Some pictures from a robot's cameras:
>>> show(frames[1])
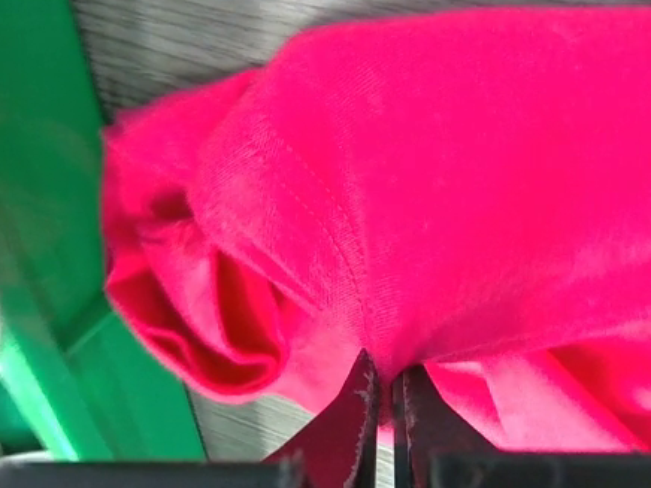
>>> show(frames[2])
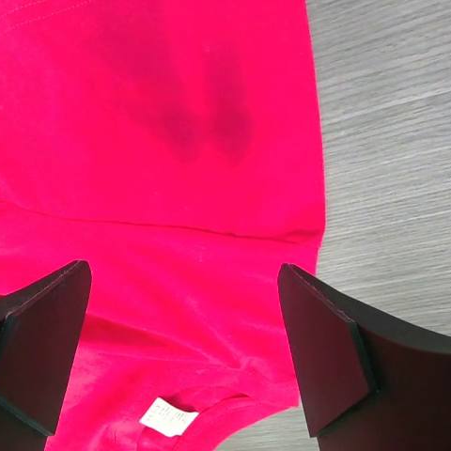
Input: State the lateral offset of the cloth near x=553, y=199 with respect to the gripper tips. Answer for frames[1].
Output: 36 mm to the right.
